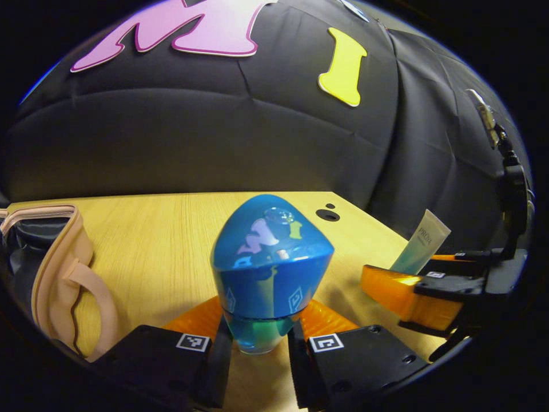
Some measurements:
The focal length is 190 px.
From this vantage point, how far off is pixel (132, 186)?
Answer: That's 29.4 cm.
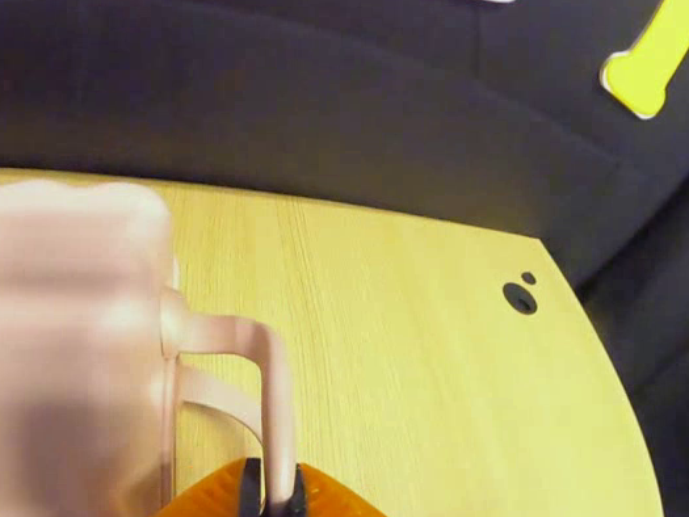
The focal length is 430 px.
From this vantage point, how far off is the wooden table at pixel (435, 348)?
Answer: That's 42.4 cm.
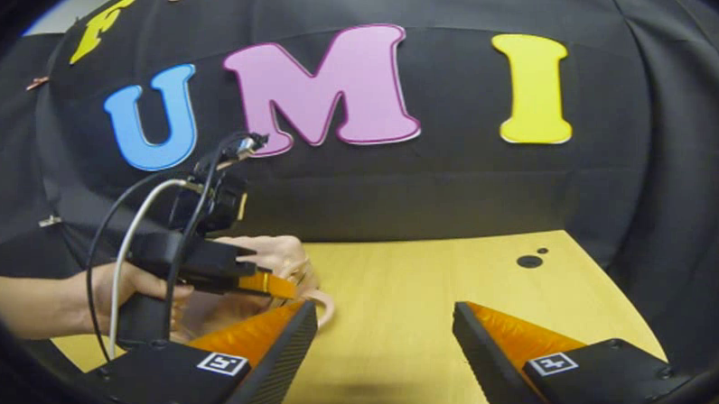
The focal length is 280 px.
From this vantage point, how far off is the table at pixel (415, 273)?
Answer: That's 50.5 cm.
